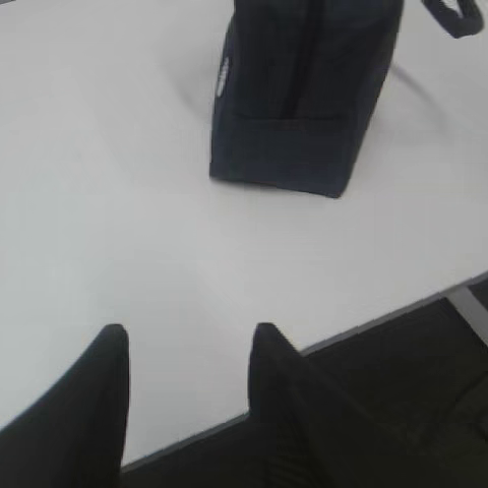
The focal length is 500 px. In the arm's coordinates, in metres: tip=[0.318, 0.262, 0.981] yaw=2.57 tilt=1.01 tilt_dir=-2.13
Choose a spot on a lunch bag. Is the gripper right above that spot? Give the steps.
Lunch bag: pixel (301, 97)
Spot straight below the gripper: below the image
Gap right in the image ≈ 0.080 m
Gap up in the image ≈ 0.240 m
Image right, in the arm's axes = (cos(yaw), sin(yaw)) = (cos(2.57), sin(2.57)) = (-0.841, 0.541)
Image up, in the arm's axes = (-sin(yaw), cos(yaw)) = (-0.541, -0.841)
Move = gap right × image right + gap up × image up = 0.080 × (-0.841, 0.541) + 0.240 × (-0.541, -0.841) = (-0.197, -0.159) m
Goal = tip + move = (0.318, 0.262) + (-0.197, -0.159) = (0.121, 0.103) m
Length of the move = √((-0.197)² + (-0.159)²) = 0.253 m
Lined up (within 0.02 m)? 0.253 ≥ 0.02, so no
